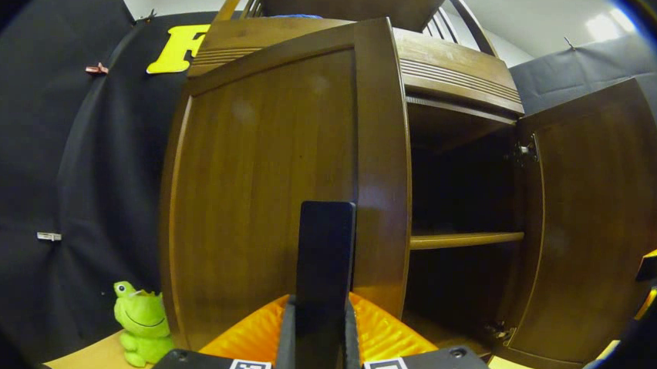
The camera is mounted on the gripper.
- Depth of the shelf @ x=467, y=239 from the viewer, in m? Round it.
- 0.29m
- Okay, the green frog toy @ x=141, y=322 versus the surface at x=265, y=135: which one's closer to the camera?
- the surface at x=265, y=135
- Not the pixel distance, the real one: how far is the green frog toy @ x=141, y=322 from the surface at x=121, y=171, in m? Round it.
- 0.58m
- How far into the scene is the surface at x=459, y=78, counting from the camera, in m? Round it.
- 0.33m
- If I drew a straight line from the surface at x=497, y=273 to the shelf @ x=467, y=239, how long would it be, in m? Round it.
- 0.20m
